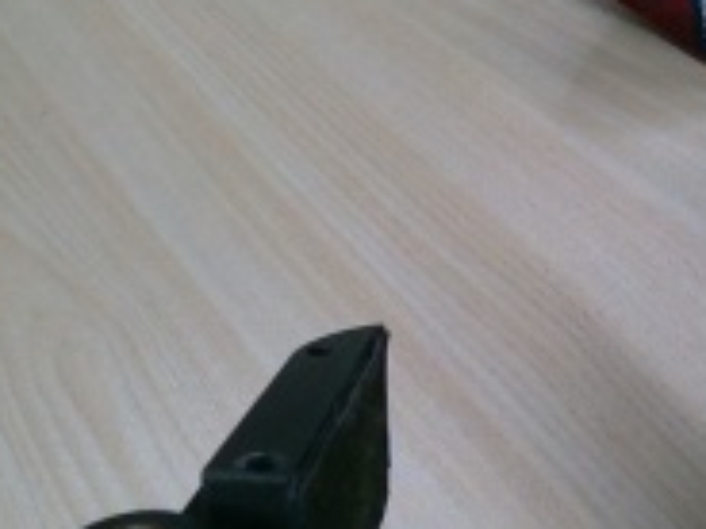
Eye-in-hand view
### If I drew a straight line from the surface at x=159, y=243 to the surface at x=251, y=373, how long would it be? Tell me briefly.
Around 1.9 inches.

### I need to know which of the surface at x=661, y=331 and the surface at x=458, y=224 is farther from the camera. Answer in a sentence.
The surface at x=458, y=224 is further.

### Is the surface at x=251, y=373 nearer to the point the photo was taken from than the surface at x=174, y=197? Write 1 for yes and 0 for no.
1

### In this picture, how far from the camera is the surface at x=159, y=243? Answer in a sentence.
The camera is 8.6 inches from the surface at x=159, y=243.

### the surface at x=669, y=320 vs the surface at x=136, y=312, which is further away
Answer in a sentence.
The more distant is the surface at x=136, y=312.

